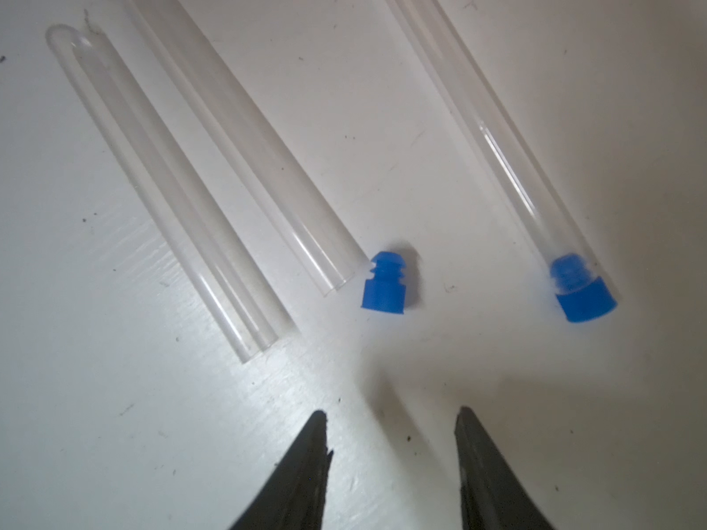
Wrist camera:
Q1. After spinning the image a full circle, would the seated blue stopper at column 584, row 298 lie left or right of centre?
A1. right

Q2. From the camera's view, does the plugged tube at column 504, row 138 add to the count of things on the gripper's right side?
A2. yes

Q3. Starting your eye at the seated blue stopper at column 584, row 298 in the image and moving it to the loose stubby bright-blue plastic stopper at column 385, row 286, does your gaze move left or right?
A3. left

Q4. Once the photo is flipped left to right, which side of the frame holds the bare tube at column 247, row 138, left or right?
A4. right

Q5. Which way would a fan aimed from the loose stubby bright-blue plastic stopper at column 385, row 286 at the plugged tube at column 504, row 138 push the air, left or right as seen by the camera?
A5. right

Q6. If a grasp were aimed at the exact centre of this view, on which side of the bare tube at column 247, row 138 would the gripper close, left or right?
A6. right

